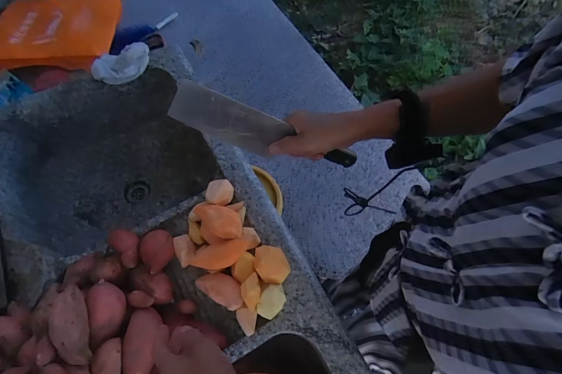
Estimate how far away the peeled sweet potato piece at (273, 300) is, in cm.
53.8
